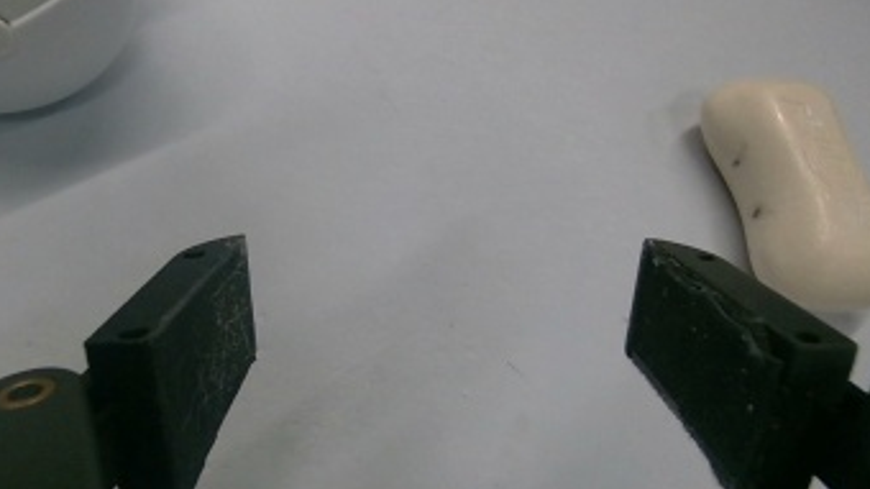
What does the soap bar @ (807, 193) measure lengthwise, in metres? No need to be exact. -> 0.09 m
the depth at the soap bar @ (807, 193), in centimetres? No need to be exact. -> 18 cm
